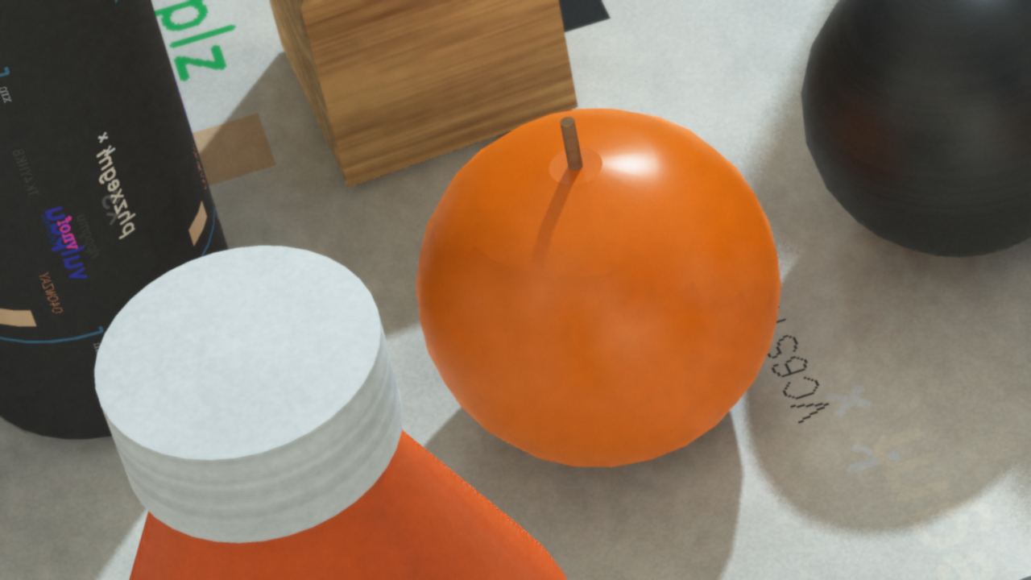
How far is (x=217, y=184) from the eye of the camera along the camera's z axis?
0.59m

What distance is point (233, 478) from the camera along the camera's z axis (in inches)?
11.50

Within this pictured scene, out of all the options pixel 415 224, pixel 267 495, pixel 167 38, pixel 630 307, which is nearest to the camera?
pixel 267 495

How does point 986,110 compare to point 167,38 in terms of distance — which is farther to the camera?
point 167,38

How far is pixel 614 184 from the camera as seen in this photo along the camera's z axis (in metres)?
0.49

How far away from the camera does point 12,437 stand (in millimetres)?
551

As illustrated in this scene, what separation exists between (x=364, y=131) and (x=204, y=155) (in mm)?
41

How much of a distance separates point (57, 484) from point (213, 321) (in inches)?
9.66

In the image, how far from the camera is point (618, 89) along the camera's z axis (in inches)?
23.39

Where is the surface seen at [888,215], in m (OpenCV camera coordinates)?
(0.067, -0.013, 0.522)

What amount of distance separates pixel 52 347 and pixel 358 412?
238 mm

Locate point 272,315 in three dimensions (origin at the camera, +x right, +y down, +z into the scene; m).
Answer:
(-0.025, 0.003, 0.303)

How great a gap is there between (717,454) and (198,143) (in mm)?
142

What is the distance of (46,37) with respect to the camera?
1.567 feet

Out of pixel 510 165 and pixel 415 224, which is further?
pixel 415 224

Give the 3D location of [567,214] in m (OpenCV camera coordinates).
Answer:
(0.009, -0.013, 0.487)

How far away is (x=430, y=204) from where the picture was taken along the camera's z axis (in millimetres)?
579

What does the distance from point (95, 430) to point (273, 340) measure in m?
0.24

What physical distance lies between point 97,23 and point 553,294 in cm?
8.8

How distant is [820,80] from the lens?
1.721ft

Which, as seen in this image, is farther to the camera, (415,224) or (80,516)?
(415,224)

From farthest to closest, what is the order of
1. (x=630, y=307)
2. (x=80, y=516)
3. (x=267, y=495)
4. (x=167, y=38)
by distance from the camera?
(x=167, y=38) → (x=80, y=516) → (x=630, y=307) → (x=267, y=495)

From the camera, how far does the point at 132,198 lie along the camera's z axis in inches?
20.01
